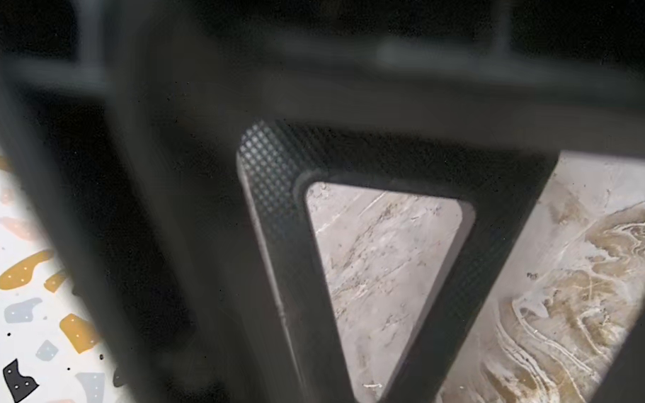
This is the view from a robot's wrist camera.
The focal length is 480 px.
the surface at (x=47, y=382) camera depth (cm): 57.8
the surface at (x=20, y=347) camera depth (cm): 56.9
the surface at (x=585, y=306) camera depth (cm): 29.4
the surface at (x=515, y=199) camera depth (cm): 9.6
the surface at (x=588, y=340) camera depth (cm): 27.6
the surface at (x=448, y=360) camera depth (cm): 9.7
